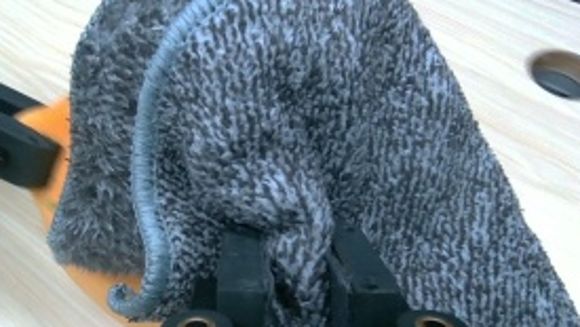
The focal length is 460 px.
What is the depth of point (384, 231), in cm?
11.4
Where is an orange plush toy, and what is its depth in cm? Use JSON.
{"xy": [45, 119], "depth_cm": 20.5}
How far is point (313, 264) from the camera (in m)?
0.086
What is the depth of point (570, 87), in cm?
32.2
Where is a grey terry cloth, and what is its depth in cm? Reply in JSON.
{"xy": [273, 117], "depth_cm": 8.7}
